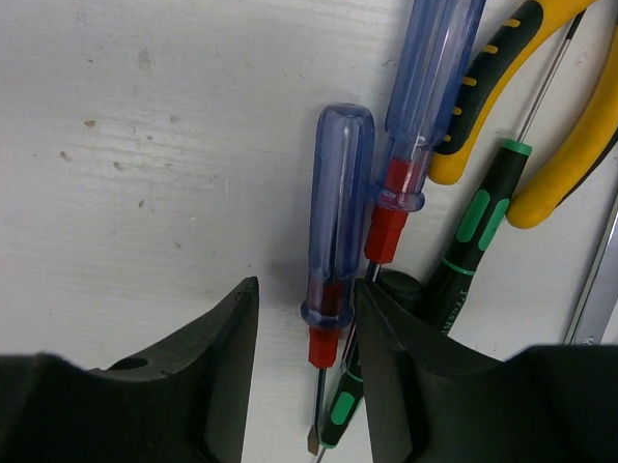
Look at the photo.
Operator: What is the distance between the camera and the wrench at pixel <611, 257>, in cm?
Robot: Roughly 16.7 centimeters
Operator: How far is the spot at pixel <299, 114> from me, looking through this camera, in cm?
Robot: Roughly 13.9 centimeters
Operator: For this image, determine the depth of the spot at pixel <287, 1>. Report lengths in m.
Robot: Roughly 0.124 meters
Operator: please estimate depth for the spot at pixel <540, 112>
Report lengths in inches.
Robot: Roughly 5.6 inches
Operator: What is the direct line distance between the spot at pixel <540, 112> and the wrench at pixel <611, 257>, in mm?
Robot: Roughly 73 millimeters
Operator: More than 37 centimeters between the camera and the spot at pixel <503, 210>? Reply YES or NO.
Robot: NO
